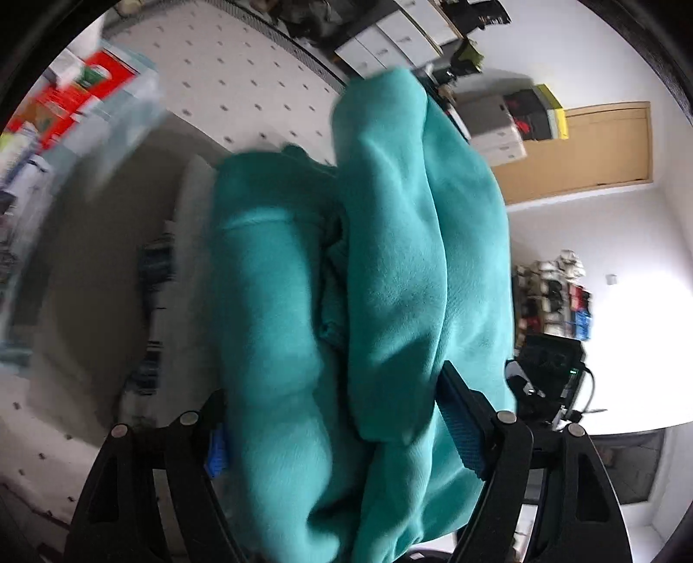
### How far is the teal garment at x=381, y=269 from me, looking through this camera? Answer in m. Digits only.
0.10

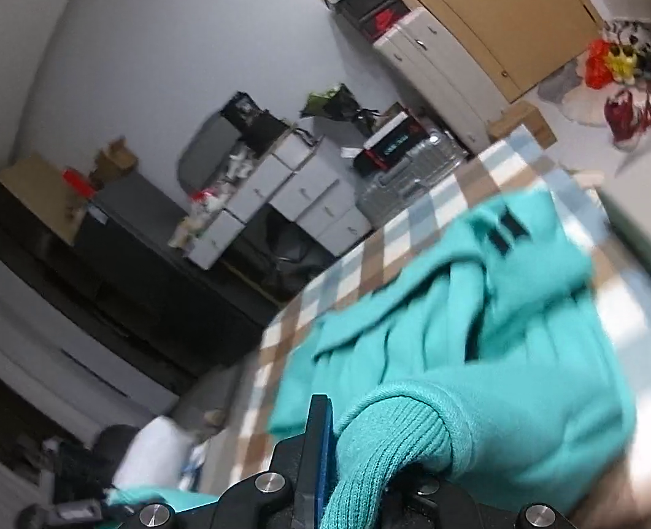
### How far is point x=290, y=121 from me, looking through this camera? Answer in m. Digits only.
1.95

